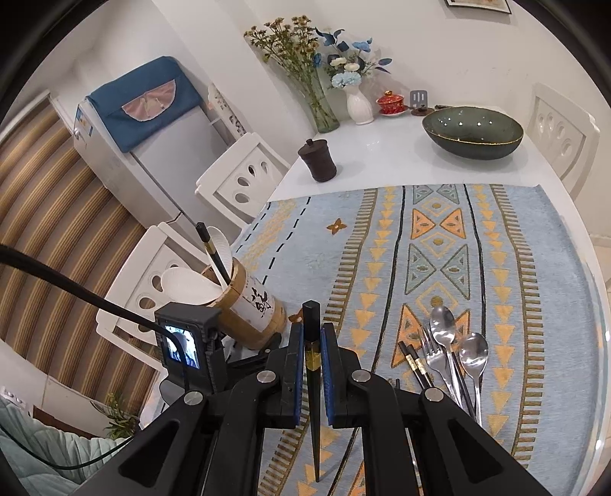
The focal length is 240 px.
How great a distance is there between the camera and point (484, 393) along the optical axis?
0.552 feet

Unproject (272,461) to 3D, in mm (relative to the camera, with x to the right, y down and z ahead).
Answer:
(-42, 234, 218)

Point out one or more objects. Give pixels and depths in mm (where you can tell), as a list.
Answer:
- tabletop (382,153): 545 mm
- black chopstick (314,382)

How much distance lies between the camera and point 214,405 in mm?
66

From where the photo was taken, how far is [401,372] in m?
0.231

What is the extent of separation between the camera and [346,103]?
738mm

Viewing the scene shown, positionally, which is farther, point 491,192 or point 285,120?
point 285,120

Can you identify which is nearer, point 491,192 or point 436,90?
point 491,192

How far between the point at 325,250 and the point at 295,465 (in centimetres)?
33.2

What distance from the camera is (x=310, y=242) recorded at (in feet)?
1.432

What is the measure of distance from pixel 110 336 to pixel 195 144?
0.936m

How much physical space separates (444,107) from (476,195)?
1.813 ft

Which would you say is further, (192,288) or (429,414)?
(192,288)

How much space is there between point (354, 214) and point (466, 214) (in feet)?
0.690

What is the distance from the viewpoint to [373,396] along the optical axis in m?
0.068

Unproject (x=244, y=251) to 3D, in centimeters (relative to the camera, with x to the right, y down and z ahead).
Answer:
(-13.6, -4.3, 50.6)

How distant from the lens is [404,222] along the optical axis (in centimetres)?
36.8

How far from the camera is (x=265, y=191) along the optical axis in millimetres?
733
